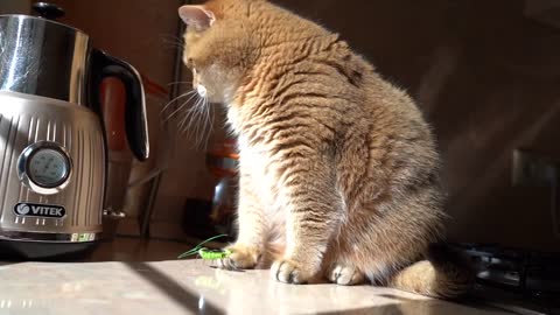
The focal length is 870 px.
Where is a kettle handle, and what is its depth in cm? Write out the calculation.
Pixel: (132, 98)
Edges: (100, 50), (148, 155)
Size in pixels = sqrt((148 - 100)^2 + (155 - 50)^2) = 115 px
True size: about 12.5 cm
Depth = focal length * true size / size in pixels = 870 * 12.5 / 115 = 94.6 cm
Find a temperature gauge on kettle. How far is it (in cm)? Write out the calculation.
Pixel: (44, 167)
Edges: (26, 148), (63, 187)
Size in pixels = sqrt((63 - 26)^2 + (187 - 148)^2) = 54 px
True size: about 5.2 cm
Depth = focal length * true size / size in pixels = 870 * 5.2 / 54 = 83.8 cm
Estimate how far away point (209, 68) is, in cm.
101.8
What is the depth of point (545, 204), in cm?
132.7
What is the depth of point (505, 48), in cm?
136.4
